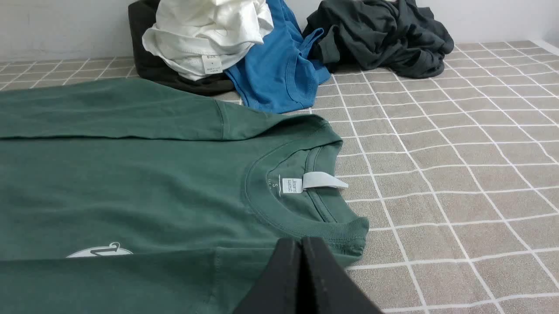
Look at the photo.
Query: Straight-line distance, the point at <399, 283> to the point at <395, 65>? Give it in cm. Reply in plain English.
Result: It comes to 44.5 cm.
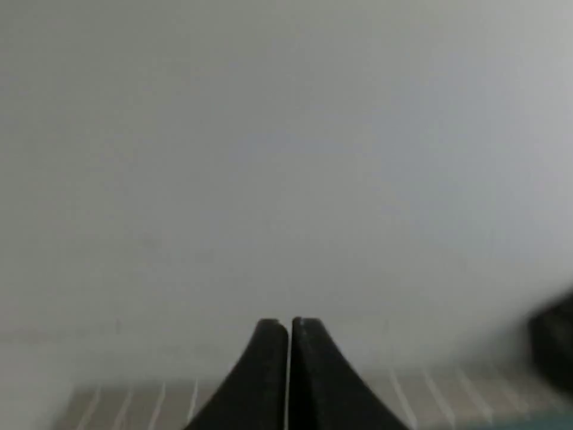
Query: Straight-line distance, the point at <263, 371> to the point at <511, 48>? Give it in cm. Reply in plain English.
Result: It comes to 59.4 cm.
